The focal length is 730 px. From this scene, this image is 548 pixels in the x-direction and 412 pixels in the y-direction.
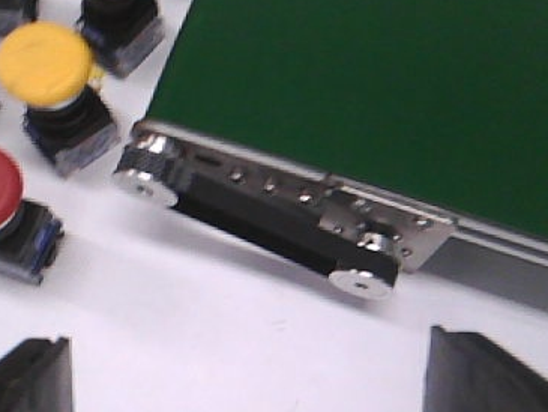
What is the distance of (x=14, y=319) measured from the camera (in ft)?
1.07

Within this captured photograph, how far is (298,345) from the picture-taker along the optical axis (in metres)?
0.33

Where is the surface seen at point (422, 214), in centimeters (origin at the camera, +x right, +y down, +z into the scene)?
(5.7, 0.3, 28.4)

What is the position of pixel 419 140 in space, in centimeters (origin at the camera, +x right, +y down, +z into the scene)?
(5.7, -2.6, 29.2)

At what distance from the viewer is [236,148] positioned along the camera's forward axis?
0.28 metres

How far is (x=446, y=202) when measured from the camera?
28.3 centimetres

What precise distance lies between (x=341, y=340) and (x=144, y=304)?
0.09m

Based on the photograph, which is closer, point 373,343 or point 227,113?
point 227,113

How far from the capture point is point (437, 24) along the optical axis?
0.31m

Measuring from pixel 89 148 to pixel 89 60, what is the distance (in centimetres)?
5.9

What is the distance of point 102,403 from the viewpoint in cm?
31.5

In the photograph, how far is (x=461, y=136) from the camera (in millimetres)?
295

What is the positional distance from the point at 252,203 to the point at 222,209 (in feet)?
0.04

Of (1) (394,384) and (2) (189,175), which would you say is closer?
(2) (189,175)

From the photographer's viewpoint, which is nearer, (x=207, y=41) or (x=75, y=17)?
(x=207, y=41)

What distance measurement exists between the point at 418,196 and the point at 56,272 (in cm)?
16.7

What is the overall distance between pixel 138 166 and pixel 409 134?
0.350 ft

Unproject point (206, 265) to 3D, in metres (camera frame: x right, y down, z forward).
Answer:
(-0.031, 0.028, 0.341)

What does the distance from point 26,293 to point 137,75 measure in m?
0.12

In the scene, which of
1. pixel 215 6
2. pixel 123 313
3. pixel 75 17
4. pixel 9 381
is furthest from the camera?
pixel 75 17

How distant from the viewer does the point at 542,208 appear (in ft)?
0.94

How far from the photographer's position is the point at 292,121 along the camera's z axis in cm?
29.2

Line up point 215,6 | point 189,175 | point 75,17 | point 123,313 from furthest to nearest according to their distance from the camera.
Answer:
point 75,17 > point 123,313 > point 215,6 > point 189,175
